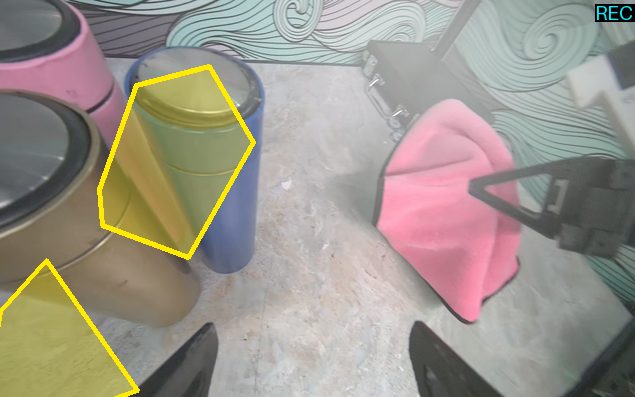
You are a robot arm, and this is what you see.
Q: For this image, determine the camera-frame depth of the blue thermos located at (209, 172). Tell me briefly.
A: 12.2 cm.
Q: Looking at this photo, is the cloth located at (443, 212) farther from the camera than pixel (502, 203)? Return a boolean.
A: True
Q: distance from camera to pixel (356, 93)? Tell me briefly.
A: Approximately 54.5 cm.
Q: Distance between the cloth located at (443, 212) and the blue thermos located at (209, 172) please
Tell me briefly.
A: My estimate is 27.0 cm.
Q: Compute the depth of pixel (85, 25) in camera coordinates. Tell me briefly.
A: Estimated at 11.6 cm.
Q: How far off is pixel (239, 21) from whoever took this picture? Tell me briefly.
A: Roughly 47.0 cm from the viewpoint.
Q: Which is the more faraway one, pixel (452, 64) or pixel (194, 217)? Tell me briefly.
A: That's pixel (452, 64).
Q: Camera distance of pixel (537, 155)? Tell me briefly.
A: Approximately 55.6 cm.
